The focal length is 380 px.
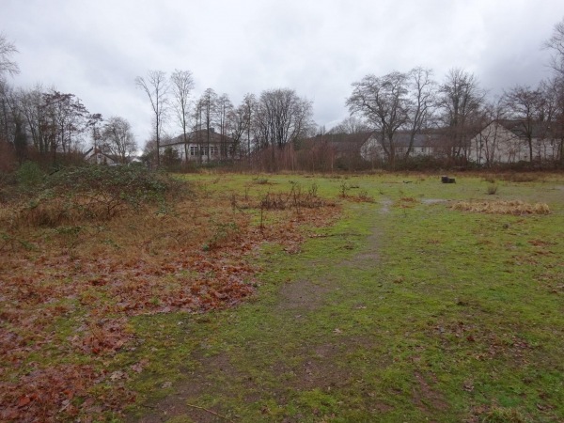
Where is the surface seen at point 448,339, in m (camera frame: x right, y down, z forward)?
(1.87, 1.44, 4.21)

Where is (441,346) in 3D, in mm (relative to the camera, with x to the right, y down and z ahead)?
(1726, 1461, 4070)

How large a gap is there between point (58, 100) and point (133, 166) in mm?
34679

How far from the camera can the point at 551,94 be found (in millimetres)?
39062

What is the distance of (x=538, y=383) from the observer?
3.40 m

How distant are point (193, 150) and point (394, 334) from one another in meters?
67.1

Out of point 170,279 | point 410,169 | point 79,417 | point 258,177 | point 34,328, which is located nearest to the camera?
point 79,417

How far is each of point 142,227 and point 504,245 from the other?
9.14 meters

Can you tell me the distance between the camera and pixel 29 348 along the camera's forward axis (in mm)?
4031

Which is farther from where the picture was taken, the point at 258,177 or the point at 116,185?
the point at 258,177

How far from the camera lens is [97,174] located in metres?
12.8

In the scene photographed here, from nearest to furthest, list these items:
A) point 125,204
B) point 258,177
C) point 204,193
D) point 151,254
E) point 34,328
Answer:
1. point 34,328
2. point 151,254
3. point 125,204
4. point 204,193
5. point 258,177

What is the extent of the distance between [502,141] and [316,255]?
4907 cm

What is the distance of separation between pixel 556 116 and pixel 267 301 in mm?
43839

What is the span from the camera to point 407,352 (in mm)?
3939

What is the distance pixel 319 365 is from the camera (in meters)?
3.75

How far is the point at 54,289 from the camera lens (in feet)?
18.9

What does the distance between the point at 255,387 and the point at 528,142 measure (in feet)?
169

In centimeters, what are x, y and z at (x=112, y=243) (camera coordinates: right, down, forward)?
(-389, 74, 862)

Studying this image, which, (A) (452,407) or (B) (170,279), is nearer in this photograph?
(A) (452,407)

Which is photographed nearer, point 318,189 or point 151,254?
point 151,254

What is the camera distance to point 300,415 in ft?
9.89

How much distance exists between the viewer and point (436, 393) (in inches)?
128
